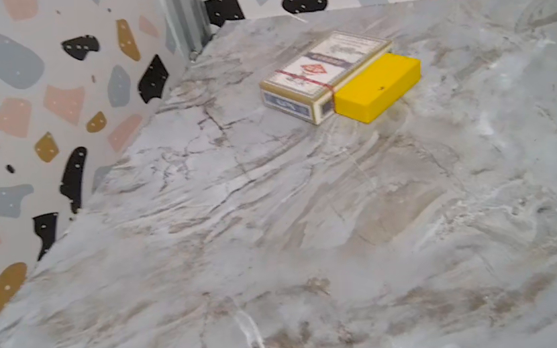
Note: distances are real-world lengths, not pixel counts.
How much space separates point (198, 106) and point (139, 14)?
141mm

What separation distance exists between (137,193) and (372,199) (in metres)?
0.160

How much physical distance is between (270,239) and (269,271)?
2.2cm

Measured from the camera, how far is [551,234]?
0.704 ft

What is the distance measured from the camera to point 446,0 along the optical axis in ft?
1.402

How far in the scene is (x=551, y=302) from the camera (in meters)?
0.188

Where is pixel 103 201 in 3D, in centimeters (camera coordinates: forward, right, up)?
(31.3, -12.4, -1.9)

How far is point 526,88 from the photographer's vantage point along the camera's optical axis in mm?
304

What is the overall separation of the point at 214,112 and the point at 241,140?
5.4cm

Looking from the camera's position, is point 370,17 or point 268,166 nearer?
point 268,166

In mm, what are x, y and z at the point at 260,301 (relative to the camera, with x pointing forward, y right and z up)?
(219, -10, -60)

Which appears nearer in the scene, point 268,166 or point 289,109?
point 268,166

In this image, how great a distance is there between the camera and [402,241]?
0.229 meters

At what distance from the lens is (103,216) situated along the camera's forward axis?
0.986 feet

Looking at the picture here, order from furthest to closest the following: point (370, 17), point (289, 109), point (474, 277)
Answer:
1. point (370, 17)
2. point (289, 109)
3. point (474, 277)

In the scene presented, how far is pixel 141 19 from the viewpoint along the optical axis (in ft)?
1.524

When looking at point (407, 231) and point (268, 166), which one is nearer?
point (407, 231)

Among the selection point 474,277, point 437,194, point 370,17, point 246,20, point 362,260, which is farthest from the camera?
point 246,20

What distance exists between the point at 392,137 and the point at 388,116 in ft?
0.074

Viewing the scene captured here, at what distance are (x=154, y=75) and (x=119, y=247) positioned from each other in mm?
250

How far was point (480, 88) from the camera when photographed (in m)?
0.316

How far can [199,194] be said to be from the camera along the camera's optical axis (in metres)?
0.295

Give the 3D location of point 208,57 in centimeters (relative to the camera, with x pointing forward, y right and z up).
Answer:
(45.3, -6.9, 10.3)
